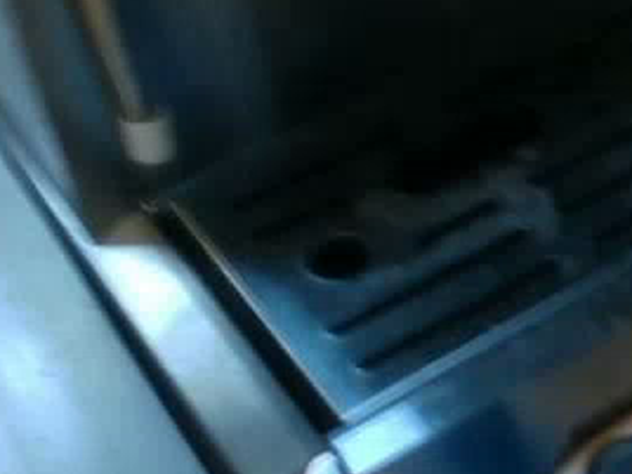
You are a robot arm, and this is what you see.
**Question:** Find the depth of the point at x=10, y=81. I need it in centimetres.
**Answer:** 46.3 centimetres

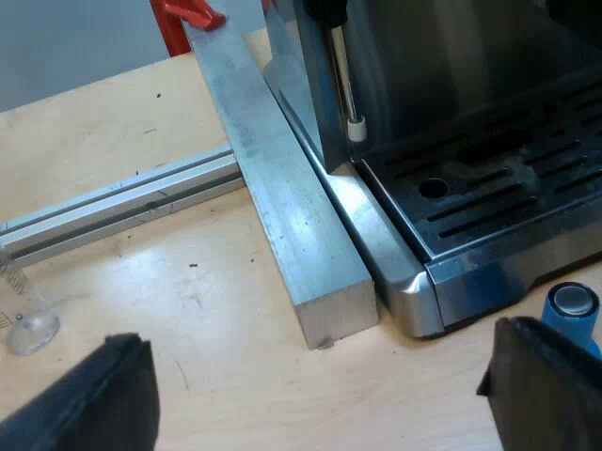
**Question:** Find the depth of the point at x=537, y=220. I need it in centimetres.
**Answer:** 34.9 centimetres

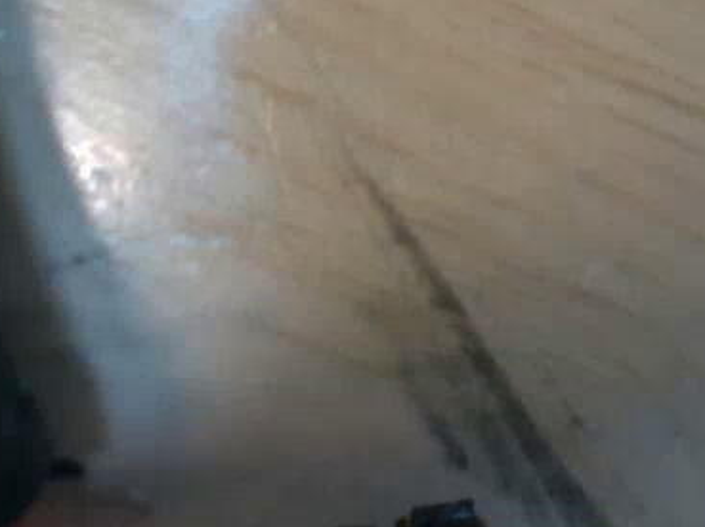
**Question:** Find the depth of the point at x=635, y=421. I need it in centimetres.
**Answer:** 12.4 centimetres

